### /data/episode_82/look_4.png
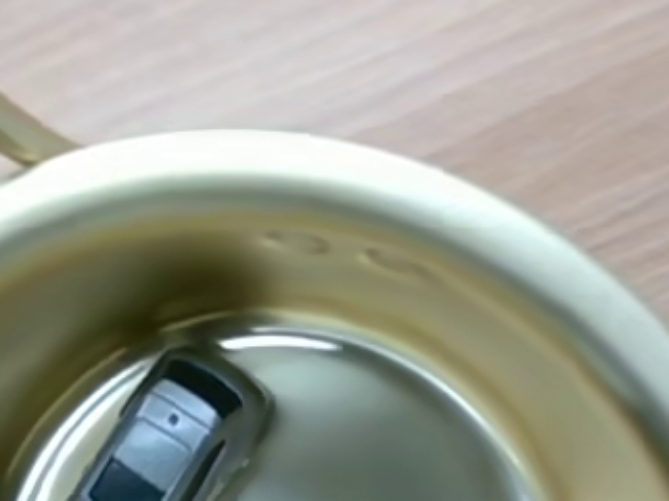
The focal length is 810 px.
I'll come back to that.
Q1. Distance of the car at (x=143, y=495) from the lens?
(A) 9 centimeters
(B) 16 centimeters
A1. (B)

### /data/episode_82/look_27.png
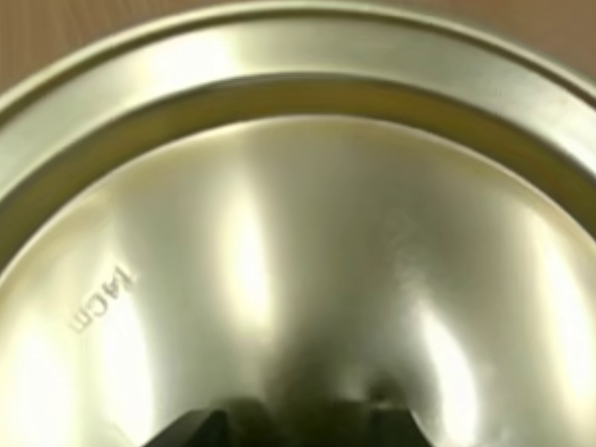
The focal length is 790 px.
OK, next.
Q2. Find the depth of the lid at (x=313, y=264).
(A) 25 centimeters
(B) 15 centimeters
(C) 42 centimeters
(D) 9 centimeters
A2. (B)

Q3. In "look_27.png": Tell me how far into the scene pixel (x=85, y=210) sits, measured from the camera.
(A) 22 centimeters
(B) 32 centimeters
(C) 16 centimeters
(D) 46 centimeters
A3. (C)

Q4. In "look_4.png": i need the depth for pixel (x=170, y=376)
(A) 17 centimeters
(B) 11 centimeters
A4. (A)

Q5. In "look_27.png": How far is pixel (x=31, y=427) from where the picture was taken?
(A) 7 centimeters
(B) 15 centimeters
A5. (B)

